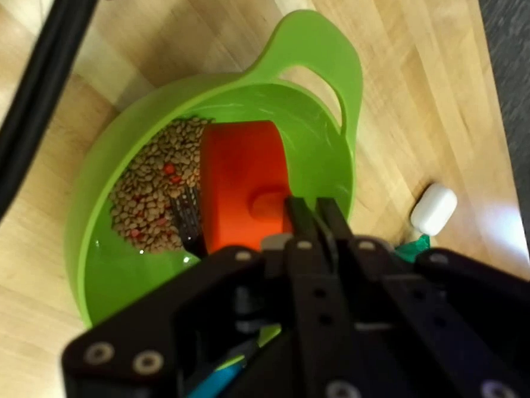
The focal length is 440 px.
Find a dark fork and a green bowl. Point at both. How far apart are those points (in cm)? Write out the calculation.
Dark fork: at (186, 211), depth ≈ 31.0 cm
Green bowl: at (114, 274), depth ≈ 28.2 cm
Offset across the image ≈ 5.8 cm
Depth offset = 31.0 − 28.2 = 2.8 cm
Straight-line distance = √(offset across the image² + depth offset²) = √(5.8² + 2.8²) = 6.4 cm
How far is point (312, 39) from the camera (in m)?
0.234
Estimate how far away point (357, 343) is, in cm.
8.1
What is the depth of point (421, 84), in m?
0.449
